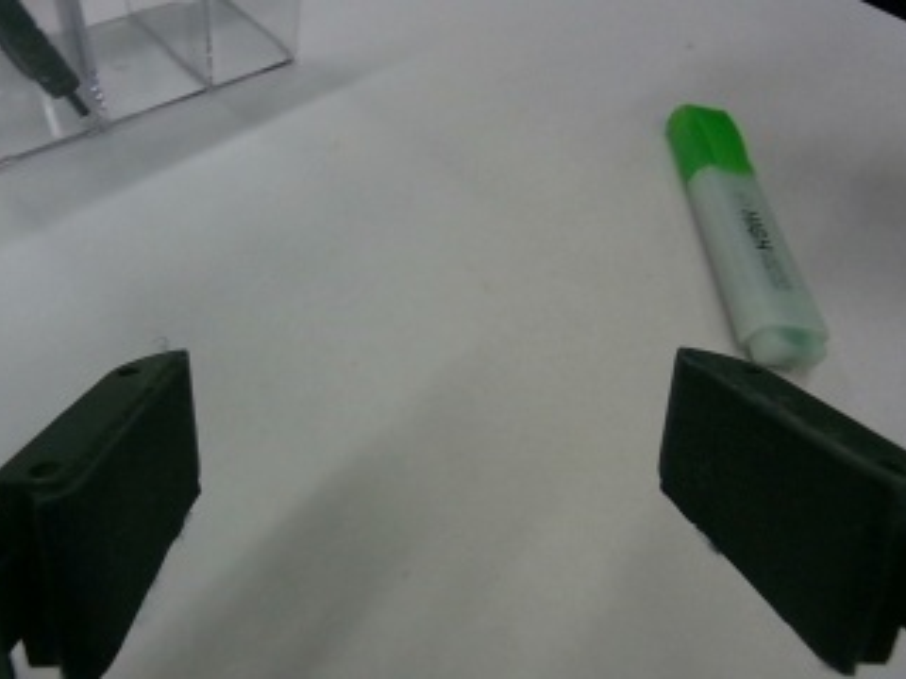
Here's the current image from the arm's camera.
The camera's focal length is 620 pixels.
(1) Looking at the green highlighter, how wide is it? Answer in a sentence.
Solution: Side to side, the width of the green highlighter is about 24mm.
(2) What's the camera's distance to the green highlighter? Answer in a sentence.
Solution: The distance between the lens and the green highlighter is 183mm.
